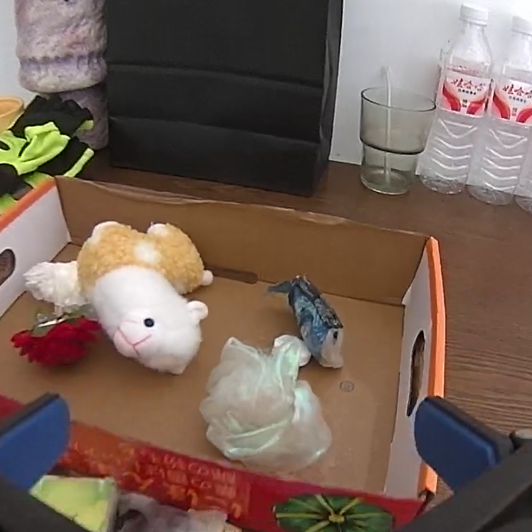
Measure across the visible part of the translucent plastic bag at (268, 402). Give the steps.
Physical size: about 5.9 cm
Endpoints: (207, 420), (311, 390)
Size in pixels = sqrt((311 - 207)^2 + (420 - 390)^2) = 108 px
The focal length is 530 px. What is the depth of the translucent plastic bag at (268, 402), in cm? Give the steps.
Distance = focal length * physical size / size in pixels = 530 * 5.9 / 108 = 29.0 cm
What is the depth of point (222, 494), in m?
0.24
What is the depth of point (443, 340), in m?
0.29
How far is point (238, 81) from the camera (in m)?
0.53
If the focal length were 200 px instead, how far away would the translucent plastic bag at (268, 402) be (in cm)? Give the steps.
Distance = focal length * physical size / size in pixels = 200 * 5.9 / 108 = 10.9 cm
